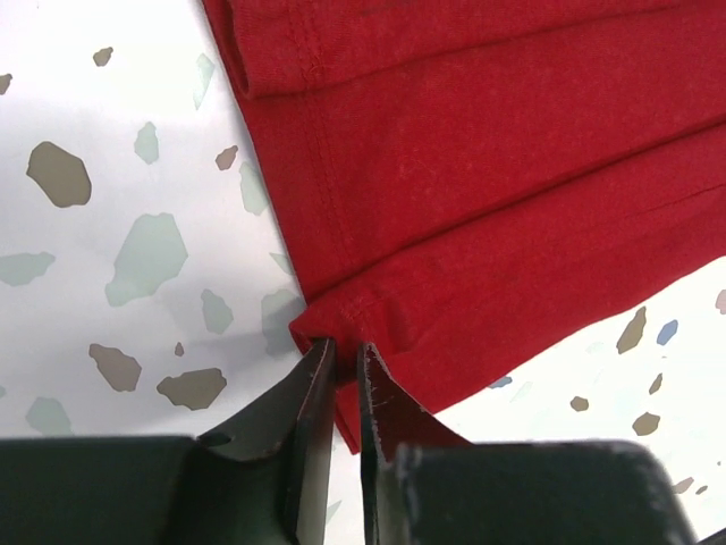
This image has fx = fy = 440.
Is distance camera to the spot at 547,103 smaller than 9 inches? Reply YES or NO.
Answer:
YES
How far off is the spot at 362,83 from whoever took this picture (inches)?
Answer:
Roughly 5.7 inches from the viewpoint.
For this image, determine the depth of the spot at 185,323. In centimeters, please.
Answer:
15.3 centimeters or so.
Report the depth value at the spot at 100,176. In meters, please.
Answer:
About 0.131 meters from the camera.
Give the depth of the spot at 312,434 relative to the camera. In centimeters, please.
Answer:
8.9 centimeters from the camera.
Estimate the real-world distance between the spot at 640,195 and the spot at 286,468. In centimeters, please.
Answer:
It's about 18.7 centimeters.
